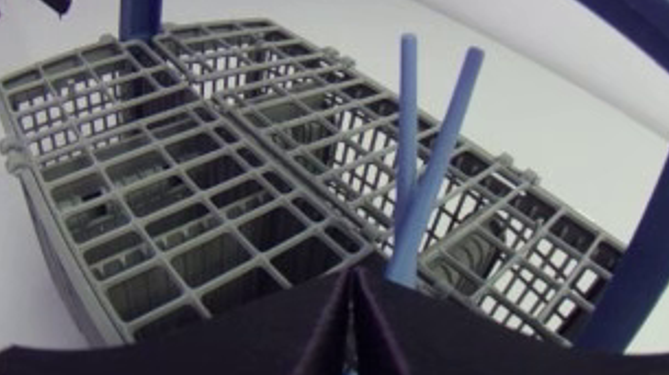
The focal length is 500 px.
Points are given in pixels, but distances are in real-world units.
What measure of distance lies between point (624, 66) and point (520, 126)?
0.213 m

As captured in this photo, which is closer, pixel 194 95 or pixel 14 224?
pixel 194 95

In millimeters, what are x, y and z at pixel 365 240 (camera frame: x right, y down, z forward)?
(8, 14, 130)

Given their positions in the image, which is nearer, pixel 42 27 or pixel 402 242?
pixel 402 242

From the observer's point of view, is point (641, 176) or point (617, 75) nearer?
point (641, 176)

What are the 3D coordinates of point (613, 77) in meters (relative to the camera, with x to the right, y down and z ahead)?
(0.354, -0.135, 0.553)

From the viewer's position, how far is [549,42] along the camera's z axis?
23.67 inches

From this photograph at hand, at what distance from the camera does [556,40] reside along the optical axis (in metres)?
0.593

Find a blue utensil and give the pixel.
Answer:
[404,156]

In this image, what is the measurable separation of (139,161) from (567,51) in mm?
599

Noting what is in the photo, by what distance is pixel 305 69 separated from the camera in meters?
0.202

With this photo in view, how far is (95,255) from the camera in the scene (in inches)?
4.62

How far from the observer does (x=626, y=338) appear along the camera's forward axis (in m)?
0.082

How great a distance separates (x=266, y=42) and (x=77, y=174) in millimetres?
116

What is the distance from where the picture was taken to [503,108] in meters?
0.487

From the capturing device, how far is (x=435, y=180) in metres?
0.102

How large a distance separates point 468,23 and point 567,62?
0.161m

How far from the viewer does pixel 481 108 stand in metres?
0.478
